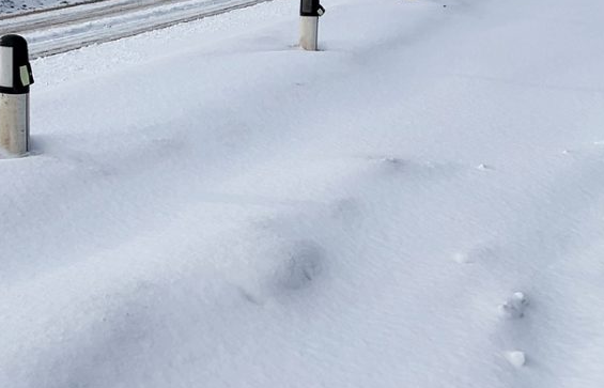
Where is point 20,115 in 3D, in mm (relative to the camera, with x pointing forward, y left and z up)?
(4981, 1564, 433)

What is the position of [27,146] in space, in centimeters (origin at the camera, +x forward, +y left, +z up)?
(509, 156, 27)

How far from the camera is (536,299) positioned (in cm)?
400

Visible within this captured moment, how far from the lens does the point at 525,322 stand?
380 cm

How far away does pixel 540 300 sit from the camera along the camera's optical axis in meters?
4.00

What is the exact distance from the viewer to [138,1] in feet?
49.4

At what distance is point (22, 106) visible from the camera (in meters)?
4.96

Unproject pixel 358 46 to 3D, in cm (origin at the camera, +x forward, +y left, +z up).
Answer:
(899, -55, 145)

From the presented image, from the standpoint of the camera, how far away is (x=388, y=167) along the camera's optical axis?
18.0ft

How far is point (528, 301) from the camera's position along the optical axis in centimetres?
397

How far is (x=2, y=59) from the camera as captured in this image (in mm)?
4825

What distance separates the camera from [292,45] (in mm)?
8951
